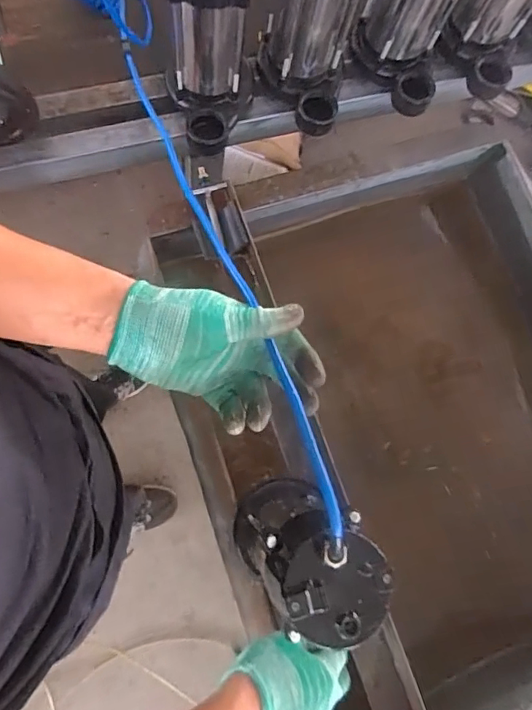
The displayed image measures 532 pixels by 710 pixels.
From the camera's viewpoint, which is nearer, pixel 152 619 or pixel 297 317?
pixel 297 317

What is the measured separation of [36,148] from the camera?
638mm

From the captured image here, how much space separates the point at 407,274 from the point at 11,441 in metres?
0.680

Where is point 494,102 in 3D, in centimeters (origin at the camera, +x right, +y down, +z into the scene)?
(70.7, -78.7, 154.1)

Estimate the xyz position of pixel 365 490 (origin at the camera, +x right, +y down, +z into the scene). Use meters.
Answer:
(0.164, 0.225, 0.843)

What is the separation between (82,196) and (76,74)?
2.862ft

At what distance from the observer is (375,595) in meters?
0.380

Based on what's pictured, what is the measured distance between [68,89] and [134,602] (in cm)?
115.8

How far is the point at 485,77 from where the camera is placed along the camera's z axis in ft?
2.305

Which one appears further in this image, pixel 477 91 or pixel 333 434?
pixel 333 434

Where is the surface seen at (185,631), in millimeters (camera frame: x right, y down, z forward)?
(-211, 713, 1291)

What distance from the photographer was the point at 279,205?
690mm

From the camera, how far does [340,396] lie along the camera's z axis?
2.835ft

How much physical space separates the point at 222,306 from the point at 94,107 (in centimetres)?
48.2

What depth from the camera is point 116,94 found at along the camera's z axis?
26.41 inches

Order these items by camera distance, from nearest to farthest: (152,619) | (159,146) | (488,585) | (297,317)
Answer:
(297,317) < (159,146) < (488,585) < (152,619)

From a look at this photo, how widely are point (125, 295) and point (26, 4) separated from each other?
0.619m

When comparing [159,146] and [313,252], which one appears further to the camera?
[313,252]

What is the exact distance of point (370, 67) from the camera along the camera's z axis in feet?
2.299

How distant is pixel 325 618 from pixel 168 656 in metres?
1.092

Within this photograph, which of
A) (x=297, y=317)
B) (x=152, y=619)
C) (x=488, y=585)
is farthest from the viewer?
(x=152, y=619)

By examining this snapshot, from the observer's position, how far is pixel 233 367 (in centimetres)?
40.8

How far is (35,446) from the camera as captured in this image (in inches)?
14.12
